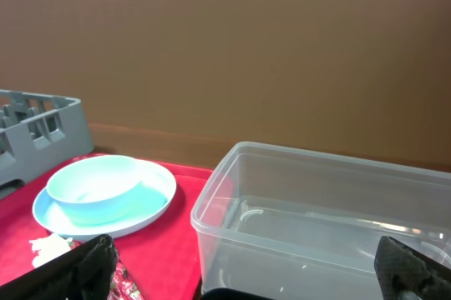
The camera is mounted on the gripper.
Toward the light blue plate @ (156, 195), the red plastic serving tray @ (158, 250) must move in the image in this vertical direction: up.
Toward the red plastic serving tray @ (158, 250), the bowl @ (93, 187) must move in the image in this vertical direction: down.
